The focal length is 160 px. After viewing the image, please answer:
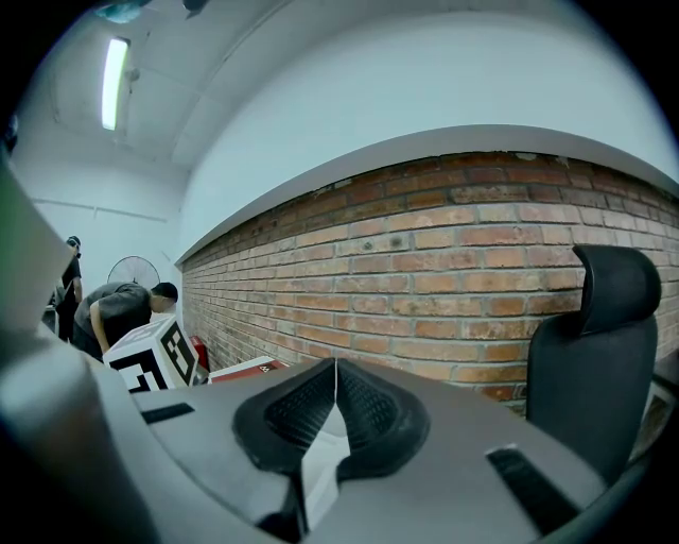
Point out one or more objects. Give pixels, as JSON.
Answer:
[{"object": "black chair", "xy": [589, 361]}]

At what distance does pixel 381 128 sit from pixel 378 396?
490 mm

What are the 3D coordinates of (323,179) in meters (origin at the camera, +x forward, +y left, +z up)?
(0.461, 0.054, 0.296)

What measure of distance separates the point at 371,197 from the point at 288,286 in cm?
44.1

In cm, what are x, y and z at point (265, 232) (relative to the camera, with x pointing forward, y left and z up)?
(71.4, 35.6, 19.5)

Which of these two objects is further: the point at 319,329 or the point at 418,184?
the point at 319,329

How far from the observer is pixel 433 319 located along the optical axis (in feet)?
1.183

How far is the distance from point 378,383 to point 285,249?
630 millimetres

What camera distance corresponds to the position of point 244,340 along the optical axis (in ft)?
2.489

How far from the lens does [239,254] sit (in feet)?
2.736

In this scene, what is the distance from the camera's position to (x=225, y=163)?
82.5 cm

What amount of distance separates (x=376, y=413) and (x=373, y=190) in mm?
519

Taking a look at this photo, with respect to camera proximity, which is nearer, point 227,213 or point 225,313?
point 227,213

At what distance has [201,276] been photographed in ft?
4.000

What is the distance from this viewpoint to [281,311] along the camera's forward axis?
621 millimetres

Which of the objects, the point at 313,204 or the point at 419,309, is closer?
the point at 419,309

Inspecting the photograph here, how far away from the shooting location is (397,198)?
42.3 cm

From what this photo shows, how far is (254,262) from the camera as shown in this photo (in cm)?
74.3
